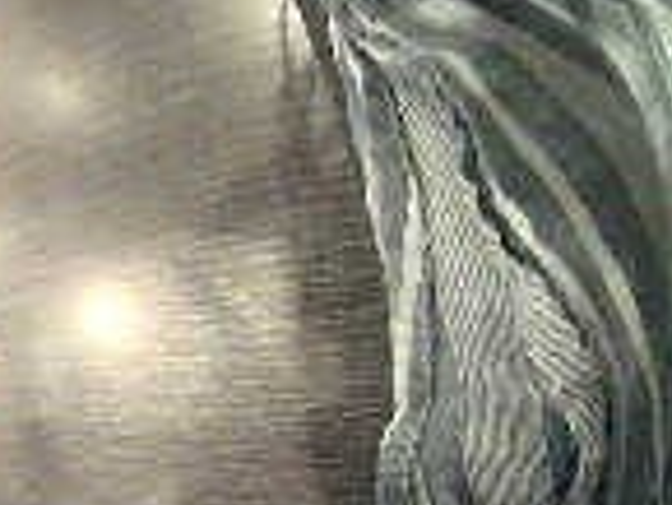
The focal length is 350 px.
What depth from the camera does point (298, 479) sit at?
84 mm

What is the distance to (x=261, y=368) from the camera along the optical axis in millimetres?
81

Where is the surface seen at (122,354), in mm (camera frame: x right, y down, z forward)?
(-55, 27, 77)

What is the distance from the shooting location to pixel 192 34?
0.248ft

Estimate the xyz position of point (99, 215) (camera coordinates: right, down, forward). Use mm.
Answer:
(-58, -12, 75)

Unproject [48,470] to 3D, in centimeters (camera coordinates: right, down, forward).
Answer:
(-9.2, 7.7, 7.5)

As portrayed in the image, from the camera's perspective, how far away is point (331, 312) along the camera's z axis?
0.269 ft

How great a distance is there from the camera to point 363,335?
3.27 inches

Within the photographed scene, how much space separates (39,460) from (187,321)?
0.274ft

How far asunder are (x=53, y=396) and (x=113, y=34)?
0.110 meters

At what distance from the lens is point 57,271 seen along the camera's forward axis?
73 millimetres

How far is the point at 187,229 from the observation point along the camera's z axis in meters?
0.077

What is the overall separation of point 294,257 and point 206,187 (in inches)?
1.03

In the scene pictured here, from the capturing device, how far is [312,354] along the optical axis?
82mm

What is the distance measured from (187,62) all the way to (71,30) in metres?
0.039

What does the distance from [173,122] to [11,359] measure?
0.091 meters

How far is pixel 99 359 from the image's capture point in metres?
0.076
